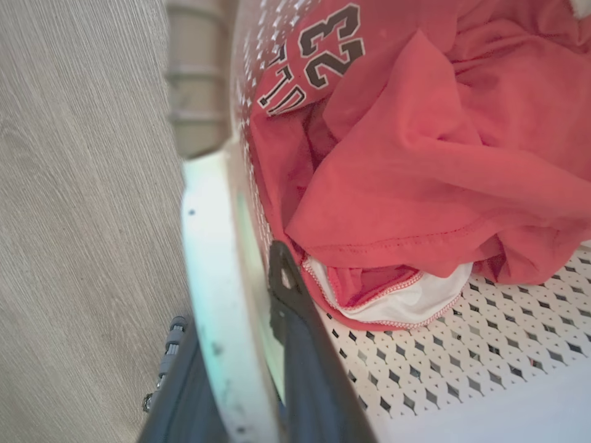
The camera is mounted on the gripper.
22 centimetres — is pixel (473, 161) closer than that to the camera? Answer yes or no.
Yes.
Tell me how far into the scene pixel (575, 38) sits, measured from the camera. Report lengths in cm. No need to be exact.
About 15 centimetres.
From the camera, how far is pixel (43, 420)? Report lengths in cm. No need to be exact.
About 43 centimetres.
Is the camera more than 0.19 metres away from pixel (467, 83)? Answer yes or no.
No.
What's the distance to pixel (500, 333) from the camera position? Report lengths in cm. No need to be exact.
About 19 centimetres.
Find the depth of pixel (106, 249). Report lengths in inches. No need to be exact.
About 15 inches.
